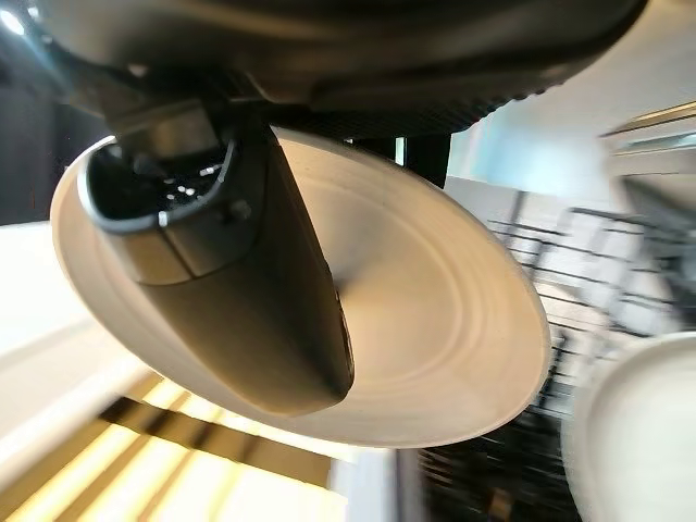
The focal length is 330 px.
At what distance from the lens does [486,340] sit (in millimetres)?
133

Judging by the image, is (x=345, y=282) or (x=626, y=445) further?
(x=626, y=445)

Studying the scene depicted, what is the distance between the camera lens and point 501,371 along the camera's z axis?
0.138 meters

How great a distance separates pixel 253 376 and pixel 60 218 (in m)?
0.104

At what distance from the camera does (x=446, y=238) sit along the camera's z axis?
10.5 cm

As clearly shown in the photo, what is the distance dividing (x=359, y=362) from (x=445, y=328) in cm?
5.2

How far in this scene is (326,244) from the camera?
123mm

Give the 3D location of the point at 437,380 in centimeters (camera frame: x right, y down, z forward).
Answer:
(4.4, 5.2, 15.9)

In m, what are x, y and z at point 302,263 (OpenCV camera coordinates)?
(-0.009, -0.002, 0.065)

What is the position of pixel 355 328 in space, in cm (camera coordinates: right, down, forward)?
(0.4, 2.7, 15.7)

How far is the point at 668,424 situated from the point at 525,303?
0.263 meters

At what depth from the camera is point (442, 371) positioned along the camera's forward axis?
0.509ft

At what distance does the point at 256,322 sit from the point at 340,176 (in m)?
0.051

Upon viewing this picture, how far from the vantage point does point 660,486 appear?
25.2 centimetres

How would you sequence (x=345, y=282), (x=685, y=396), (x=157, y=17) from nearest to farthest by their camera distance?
(x=157, y=17) → (x=345, y=282) → (x=685, y=396)

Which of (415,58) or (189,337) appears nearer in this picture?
(415,58)

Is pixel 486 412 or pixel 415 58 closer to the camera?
pixel 415 58

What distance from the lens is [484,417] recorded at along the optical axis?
15.4cm

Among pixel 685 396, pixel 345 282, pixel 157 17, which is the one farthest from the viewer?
pixel 685 396

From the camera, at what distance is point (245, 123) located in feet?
0.169

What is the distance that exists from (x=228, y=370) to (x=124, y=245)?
0.122ft

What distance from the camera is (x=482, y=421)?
15.5 cm

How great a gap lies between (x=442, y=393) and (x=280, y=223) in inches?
5.44
